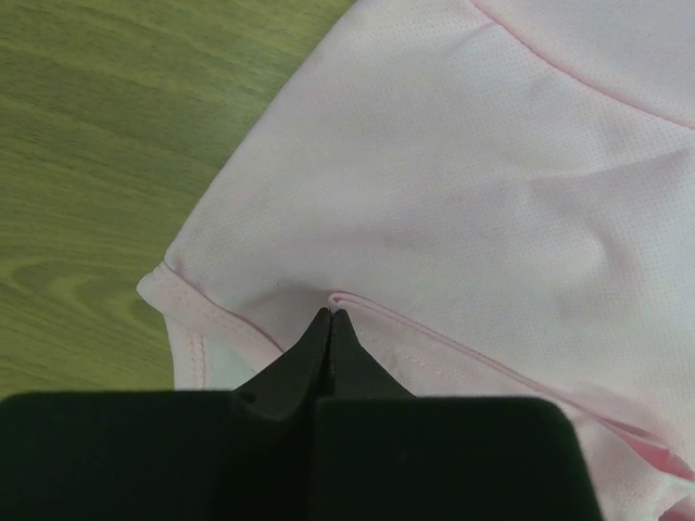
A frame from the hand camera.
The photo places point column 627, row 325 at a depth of 14.8 centimetres.
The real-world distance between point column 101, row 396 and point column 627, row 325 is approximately 16.4 centimetres.
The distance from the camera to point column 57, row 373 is 16.8 centimetres.
